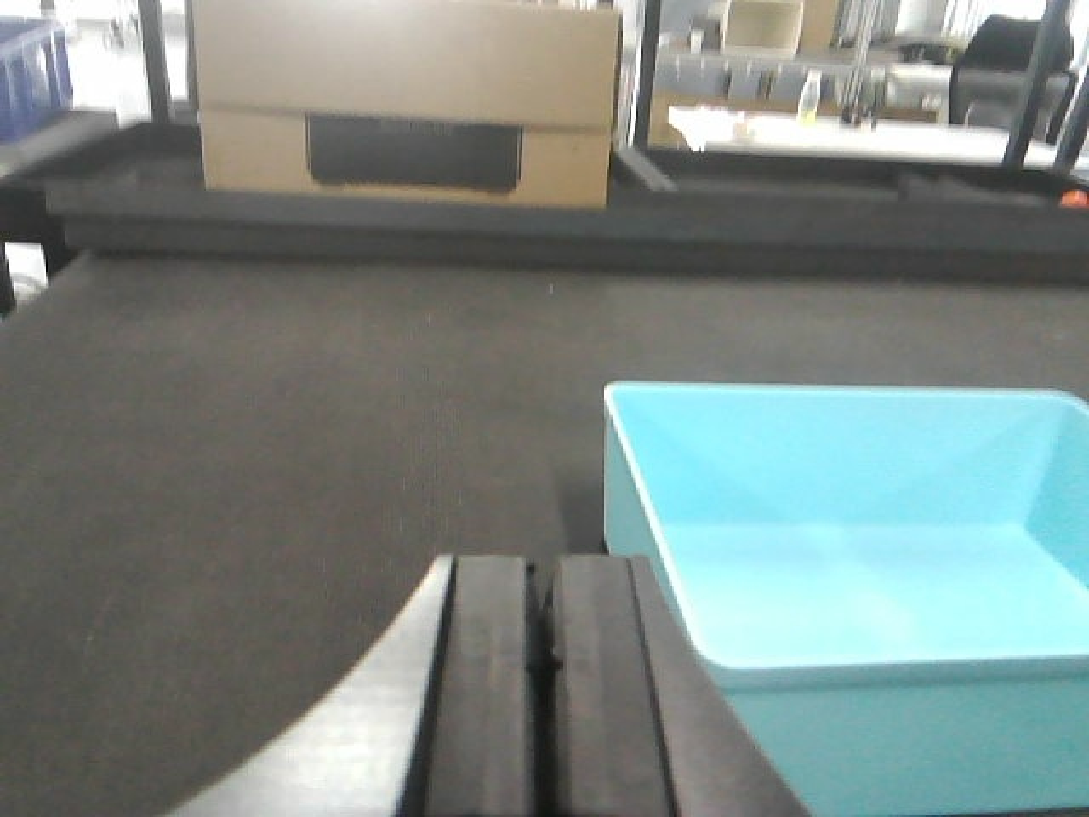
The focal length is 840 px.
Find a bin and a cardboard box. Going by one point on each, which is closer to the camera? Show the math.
Bin: pixel (853, 547), depth ≈ 54.6 cm
Cardboard box: pixel (404, 97), depth ≈ 89.6 cm
Comparison: 54.6 < 89.6
Closer: bin
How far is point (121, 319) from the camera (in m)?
0.754
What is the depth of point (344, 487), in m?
0.555
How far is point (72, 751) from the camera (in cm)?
36.3
